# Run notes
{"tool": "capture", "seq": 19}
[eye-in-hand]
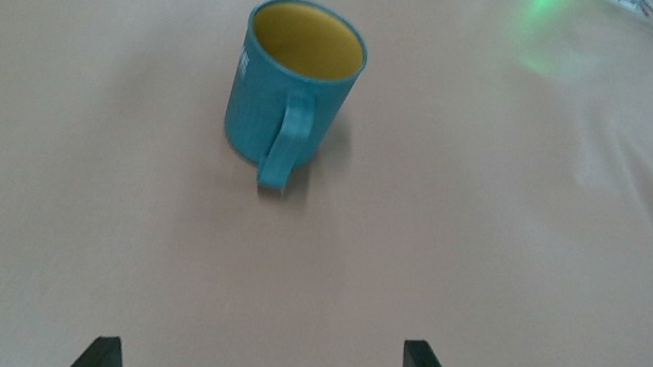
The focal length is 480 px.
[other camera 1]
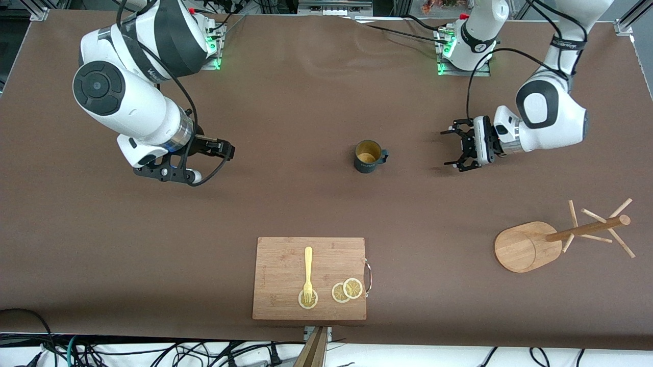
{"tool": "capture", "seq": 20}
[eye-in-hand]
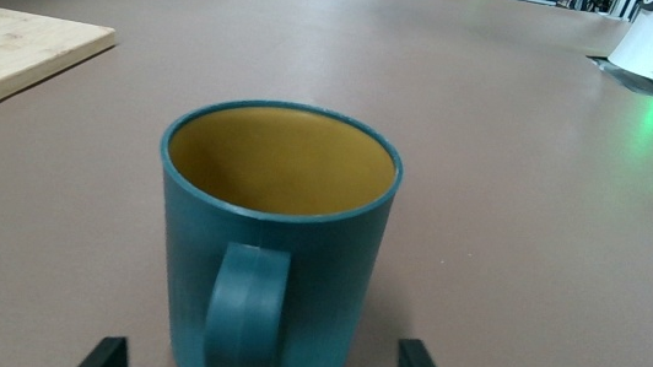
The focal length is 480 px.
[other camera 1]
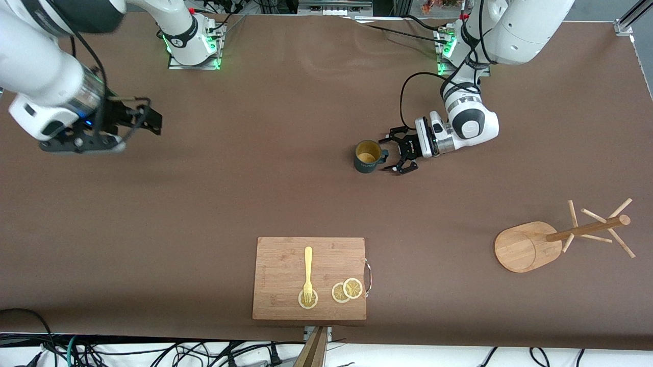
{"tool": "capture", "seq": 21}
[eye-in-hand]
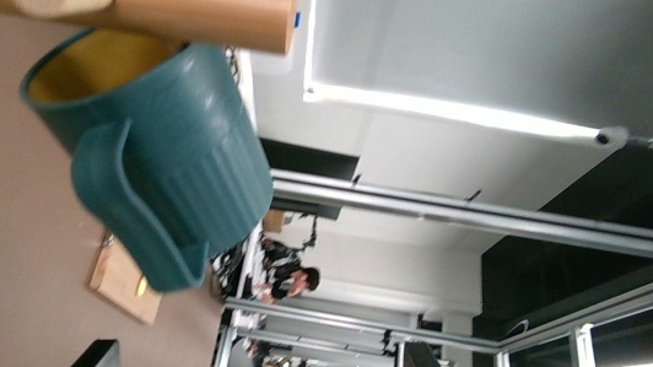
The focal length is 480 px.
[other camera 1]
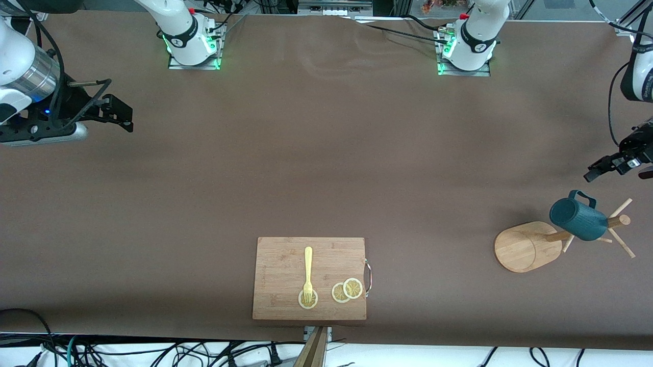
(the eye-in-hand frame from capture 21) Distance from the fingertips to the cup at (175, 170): 0.072 m.
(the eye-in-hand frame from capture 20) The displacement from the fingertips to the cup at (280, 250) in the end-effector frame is 0.006 m right, 0.043 m up and 0.031 m back.
